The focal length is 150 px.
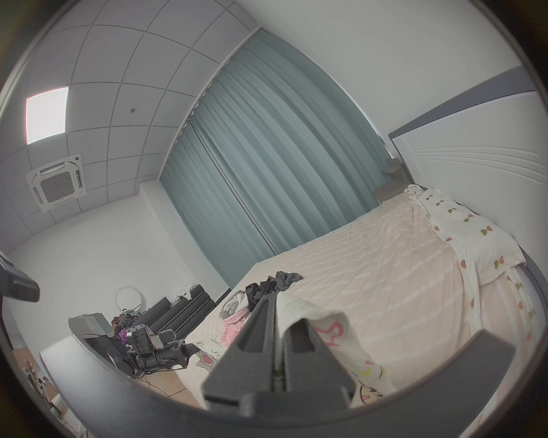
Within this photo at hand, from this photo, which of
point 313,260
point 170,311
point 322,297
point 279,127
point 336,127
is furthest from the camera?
point 170,311

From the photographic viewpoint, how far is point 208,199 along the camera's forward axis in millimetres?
2234

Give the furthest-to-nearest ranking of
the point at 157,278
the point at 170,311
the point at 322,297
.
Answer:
the point at 157,278, the point at 170,311, the point at 322,297

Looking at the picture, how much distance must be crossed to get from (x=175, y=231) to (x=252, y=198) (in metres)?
1.899

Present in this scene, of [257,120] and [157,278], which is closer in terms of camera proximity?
[257,120]

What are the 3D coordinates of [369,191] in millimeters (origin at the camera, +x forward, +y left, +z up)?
(1367, -1004, 292)

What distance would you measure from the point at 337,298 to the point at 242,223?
1.716m

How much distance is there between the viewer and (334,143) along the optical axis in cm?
132.5

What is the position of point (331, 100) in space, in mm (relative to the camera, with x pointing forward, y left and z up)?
(1162, -575, 1177)

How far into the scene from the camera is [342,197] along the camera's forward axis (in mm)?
1436

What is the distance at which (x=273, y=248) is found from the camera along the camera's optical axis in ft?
6.594

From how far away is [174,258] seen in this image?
8.401 ft

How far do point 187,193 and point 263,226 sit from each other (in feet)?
5.290

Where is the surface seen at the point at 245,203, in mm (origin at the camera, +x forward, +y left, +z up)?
(1956, 383, 210)

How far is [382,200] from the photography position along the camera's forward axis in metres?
1.124

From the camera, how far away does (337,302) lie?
0.543 metres

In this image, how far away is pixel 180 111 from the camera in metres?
1.711

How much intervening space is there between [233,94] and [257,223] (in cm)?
175.0

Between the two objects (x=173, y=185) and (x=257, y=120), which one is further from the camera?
(x=173, y=185)

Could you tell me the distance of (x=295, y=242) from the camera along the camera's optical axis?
1841 millimetres

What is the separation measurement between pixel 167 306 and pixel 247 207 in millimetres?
2126

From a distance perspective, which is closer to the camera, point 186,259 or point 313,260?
point 313,260

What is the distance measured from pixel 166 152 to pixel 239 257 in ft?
7.904
